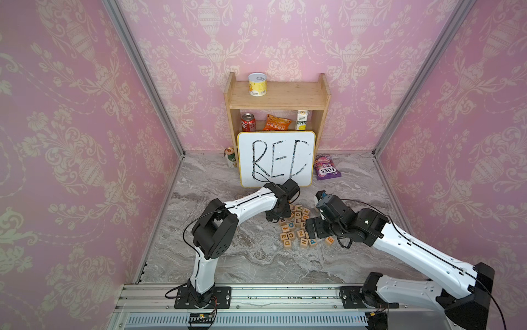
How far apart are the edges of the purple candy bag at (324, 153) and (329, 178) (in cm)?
15.4
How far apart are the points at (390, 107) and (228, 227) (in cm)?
100.7
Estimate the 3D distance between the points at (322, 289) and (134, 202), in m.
0.83
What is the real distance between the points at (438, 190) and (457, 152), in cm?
16.7
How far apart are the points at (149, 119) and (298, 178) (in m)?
0.75
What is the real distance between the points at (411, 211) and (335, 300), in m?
0.57
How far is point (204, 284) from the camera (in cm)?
62.0
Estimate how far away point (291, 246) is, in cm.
86.4
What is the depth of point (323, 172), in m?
1.10
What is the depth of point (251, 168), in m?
0.96
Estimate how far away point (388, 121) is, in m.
1.10
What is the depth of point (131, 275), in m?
0.83
